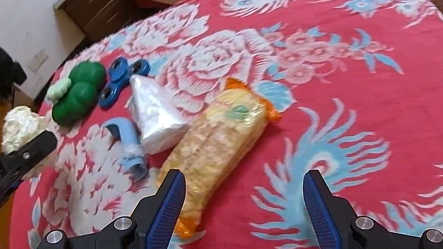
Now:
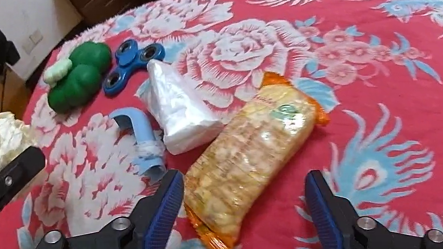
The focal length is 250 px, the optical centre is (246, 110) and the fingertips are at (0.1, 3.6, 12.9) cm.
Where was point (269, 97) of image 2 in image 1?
[226, 100]
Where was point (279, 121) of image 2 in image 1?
[233, 121]
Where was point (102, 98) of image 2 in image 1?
[98, 111]
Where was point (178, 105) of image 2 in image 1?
[153, 112]
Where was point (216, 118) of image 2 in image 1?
[185, 121]
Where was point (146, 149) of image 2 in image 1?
[129, 151]
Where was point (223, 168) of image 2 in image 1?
[186, 163]
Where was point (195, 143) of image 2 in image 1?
[168, 143]
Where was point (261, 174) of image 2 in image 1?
[216, 167]
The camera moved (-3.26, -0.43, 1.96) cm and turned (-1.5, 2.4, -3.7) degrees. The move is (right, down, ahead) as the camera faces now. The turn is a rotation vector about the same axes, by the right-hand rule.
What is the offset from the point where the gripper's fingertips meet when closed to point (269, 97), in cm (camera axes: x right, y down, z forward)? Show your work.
Match in image 1: (226, 100)
Lens distortion: small
Without the rotation = (226, 100) rotated by (1.5, -2.4, 3.7) degrees = (216, 92)
Shift in x = 216 - 269 = -53 px
Pixels from centre = 216 - 246 = -30 px
Depth = (focal length * move right - pixels from centre * move ahead) / shift = (250 * (-3.26) - (-30) * 1.96) / (-53) = (-815 - (-58.8)) / (-53) = -756.2 / (-53) = 14.3 cm
Right of the camera = (x - centre x) * depth / focal length = (269 - 246) * 14.3 / 250 = 1.3 cm
Down from the camera = (y - centre y) * depth / focal length = (97 - 110) * 14.3 / 250 = -0.7 cm
From the fingertips = (right, down, depth) - fingertips = (1.3, -0.7, 14.3) - (0.1, 3.6, 12.9) = (1.2, -4.3, 1.4) cm
Would the fingertips close on that exact spot? no
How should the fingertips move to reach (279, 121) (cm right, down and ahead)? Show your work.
Match in image 1: (233, 121)
Lens distortion: small
Without the rotation = (233, 121) rotated by (1.5, -2.4, 3.7) degrees = (222, 113)
Shift in x = 222 - 279 = -57 px
Pixels from centre = 222 - 246 = -24 px
Depth = (focal length * move right - pixels from centre * move ahead) / shift = (250 * (-3.26) - (-24) * 1.96) / (-57) = (-815 - (-47.04)) / (-57) = -767.96 / (-57) = 13.5 cm
Right of the camera = (x - centre x) * depth / focal length = (279 - 246) * 13.5 / 250 = 1.8 cm
Down from the camera = (y - centre y) * depth / focal length = (121 - 110) * 13.5 / 250 = 0.6 cm
From the fingertips = (right, down, depth) - fingertips = (1.8, 0.6, 13.5) - (0.1, 3.6, 12.9) = (1.7, -3.0, 0.6) cm
Would the fingertips close on that exact spot? no
